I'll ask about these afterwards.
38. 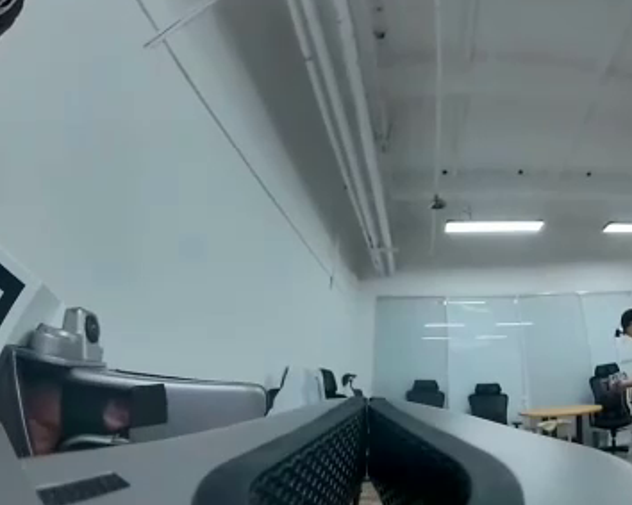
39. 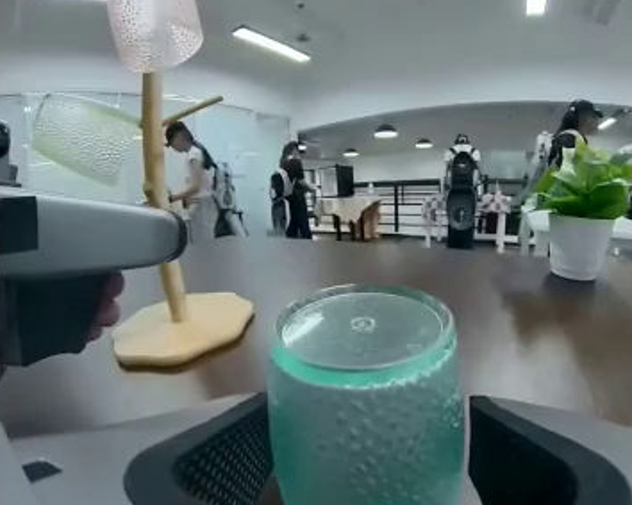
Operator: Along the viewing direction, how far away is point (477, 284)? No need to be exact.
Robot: ~0.3 m
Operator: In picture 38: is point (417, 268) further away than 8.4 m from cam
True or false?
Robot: false
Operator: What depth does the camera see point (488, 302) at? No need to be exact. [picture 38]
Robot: ~3.4 m
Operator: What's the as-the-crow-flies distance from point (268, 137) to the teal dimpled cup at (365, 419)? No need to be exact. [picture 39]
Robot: ~5.1 m
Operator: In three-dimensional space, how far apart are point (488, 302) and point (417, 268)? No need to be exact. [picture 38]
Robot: ~1.2 m
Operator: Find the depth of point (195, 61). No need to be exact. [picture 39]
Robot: ~3.4 m
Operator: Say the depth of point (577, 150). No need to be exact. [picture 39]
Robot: ~0.3 m
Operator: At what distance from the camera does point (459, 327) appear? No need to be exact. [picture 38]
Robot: ~3.4 m
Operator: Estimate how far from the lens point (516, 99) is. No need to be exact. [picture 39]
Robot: ~2.8 m
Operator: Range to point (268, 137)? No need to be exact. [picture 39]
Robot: ~4.7 m
